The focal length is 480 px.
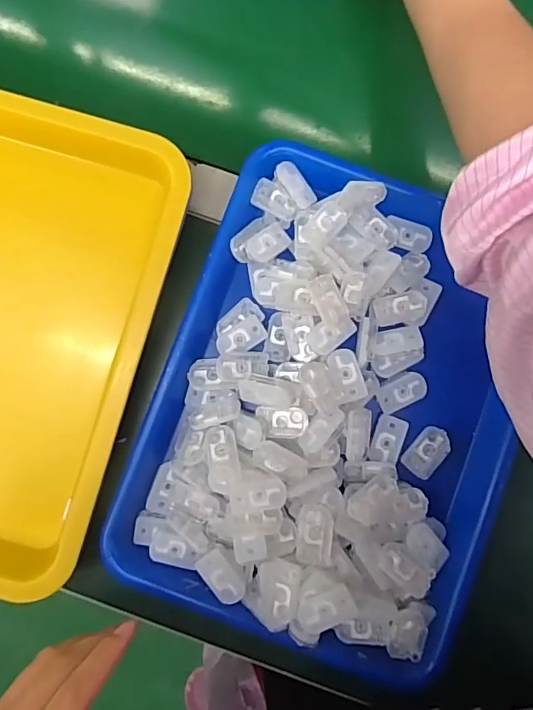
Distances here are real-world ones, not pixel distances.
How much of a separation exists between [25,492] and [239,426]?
0.32 meters

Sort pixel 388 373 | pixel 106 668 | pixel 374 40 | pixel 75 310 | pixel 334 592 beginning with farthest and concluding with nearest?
pixel 75 310 > pixel 374 40 > pixel 388 373 > pixel 334 592 > pixel 106 668

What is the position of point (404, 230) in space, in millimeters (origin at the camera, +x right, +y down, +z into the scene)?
(105, -95, 361)

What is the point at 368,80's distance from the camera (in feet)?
1.45

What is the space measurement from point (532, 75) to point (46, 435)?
55.2 centimetres

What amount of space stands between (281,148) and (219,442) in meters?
0.22

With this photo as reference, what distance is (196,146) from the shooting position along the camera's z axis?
501 mm

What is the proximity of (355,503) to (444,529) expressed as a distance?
76 millimetres

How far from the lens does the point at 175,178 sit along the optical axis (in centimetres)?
33.4

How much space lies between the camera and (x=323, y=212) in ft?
1.12

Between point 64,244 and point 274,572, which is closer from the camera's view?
point 274,572

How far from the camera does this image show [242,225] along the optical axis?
0.35m

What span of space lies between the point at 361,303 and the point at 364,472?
119mm

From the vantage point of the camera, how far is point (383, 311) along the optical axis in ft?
1.15

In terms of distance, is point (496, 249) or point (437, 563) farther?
point (437, 563)

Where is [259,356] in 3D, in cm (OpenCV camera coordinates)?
(-0.5, 0.0, 35.2)

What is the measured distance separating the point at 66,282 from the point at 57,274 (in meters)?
0.01

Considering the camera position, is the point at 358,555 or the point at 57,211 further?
the point at 57,211

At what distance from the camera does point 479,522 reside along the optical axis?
1.120ft

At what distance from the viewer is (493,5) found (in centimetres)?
26.7

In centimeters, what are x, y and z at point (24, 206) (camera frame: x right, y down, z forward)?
(-23.0, -14.1, 45.0)

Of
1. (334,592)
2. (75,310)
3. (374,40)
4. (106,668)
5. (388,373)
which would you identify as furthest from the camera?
(75,310)

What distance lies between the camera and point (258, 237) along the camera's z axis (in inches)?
13.61
